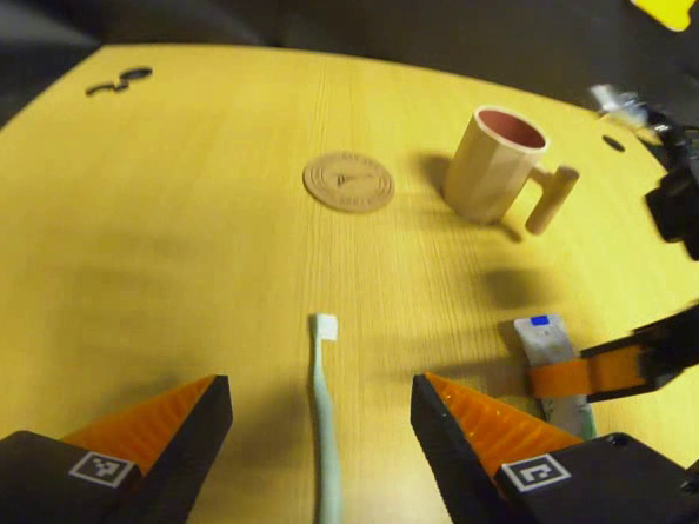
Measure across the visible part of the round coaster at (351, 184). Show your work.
Actual span ≈ 9.0 cm
Opposite edges: (303, 177), (393, 186)
Apparent span = √((393 - 303)² + (186 - 177)²) = 90 px
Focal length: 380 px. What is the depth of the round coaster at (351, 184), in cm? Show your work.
Distance = focal length × actual span / apparent span = 380 × 9.0 / 90 = 38.0 cm
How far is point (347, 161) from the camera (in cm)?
38.9
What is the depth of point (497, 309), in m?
0.273
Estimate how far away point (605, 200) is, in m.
0.422
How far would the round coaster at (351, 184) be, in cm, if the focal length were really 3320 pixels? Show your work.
Distance = focal length × actual span / apparent span = 3320 × 9.0 / 90 = 332.0 cm
